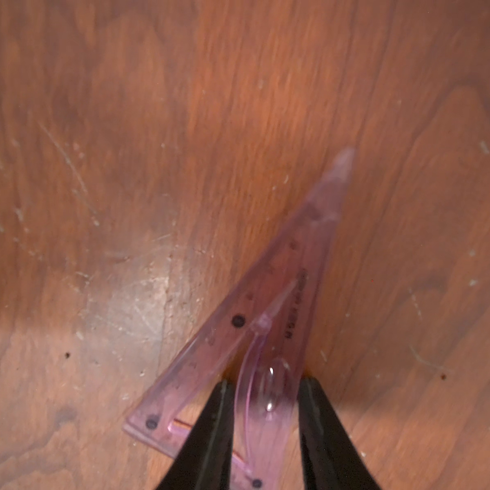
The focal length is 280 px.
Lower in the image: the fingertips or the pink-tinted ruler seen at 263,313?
the fingertips

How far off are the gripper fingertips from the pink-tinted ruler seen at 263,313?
around 30 millimetres

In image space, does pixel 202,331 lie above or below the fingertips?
above

